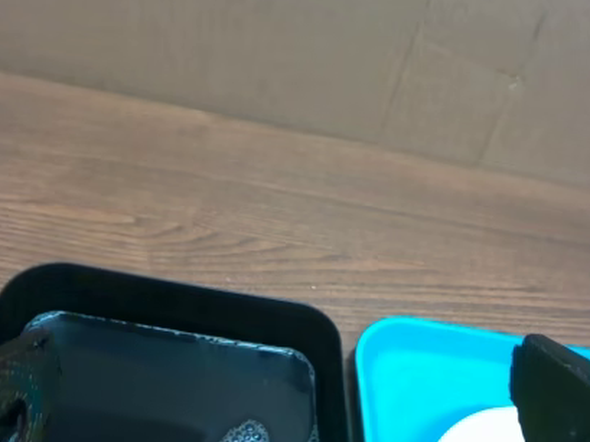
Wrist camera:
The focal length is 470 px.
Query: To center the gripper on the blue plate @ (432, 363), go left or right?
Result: Right
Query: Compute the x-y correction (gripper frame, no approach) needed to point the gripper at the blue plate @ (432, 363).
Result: 100 mm to the right, 177 mm down
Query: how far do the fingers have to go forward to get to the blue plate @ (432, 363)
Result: 165 mm
